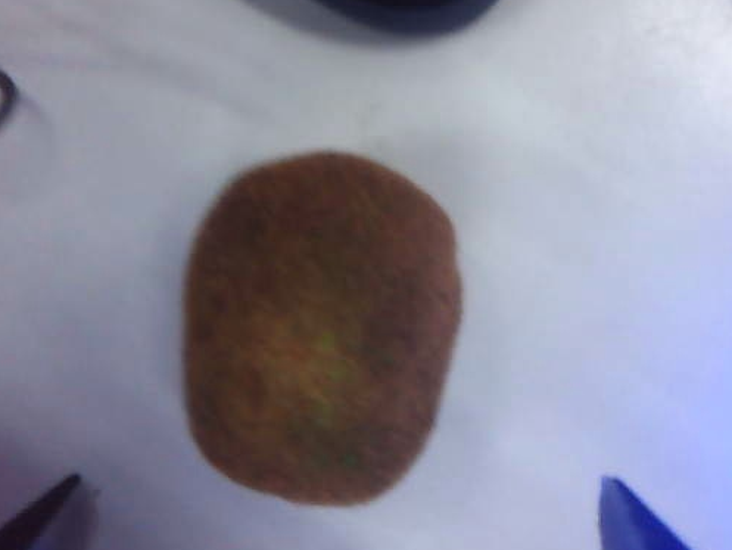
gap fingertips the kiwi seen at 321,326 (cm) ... 2.9
